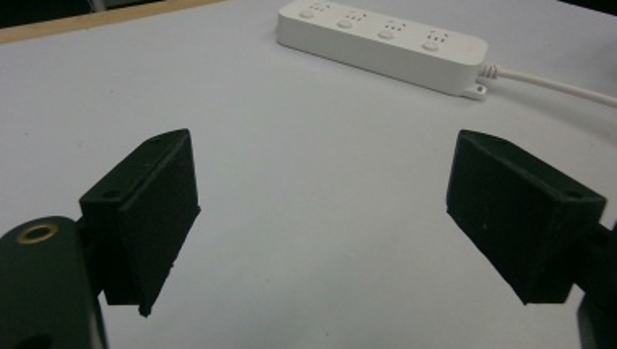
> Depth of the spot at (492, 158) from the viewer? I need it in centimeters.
Roughly 8.9 centimeters.
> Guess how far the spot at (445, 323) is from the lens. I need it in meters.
I'd estimate 0.169 meters.
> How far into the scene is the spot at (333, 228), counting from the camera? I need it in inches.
8.1 inches or so.
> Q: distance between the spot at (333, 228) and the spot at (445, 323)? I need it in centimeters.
Straight line: 7.4 centimeters.
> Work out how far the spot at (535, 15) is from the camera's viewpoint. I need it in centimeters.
Close to 47.9 centimeters.
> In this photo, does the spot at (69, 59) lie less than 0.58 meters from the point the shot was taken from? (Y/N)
Y
